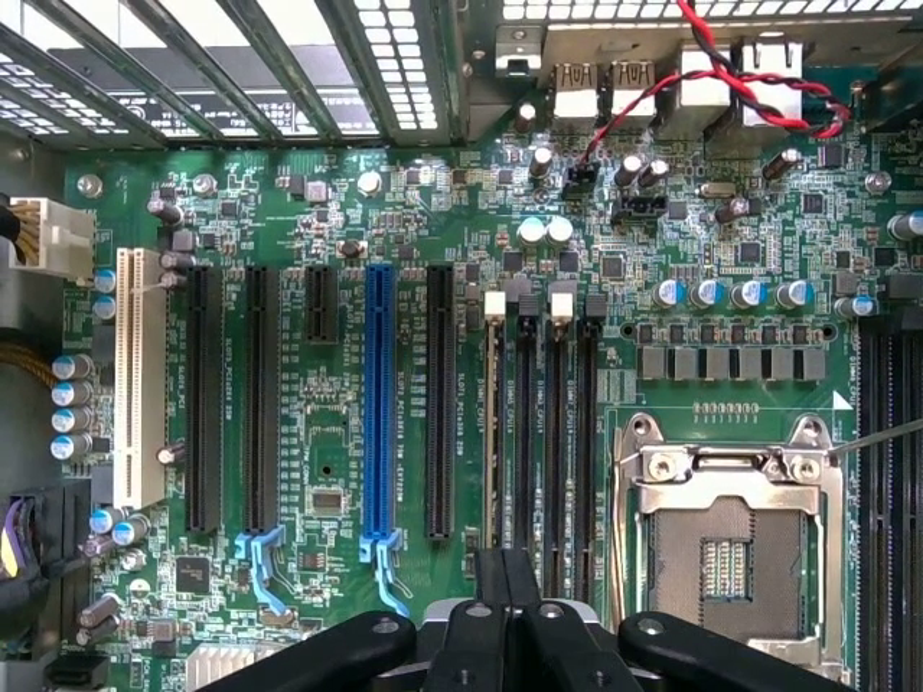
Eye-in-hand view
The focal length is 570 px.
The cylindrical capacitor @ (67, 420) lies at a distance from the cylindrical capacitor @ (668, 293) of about twenty-one centimetres.
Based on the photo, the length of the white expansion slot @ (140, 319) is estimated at eight centimetres.
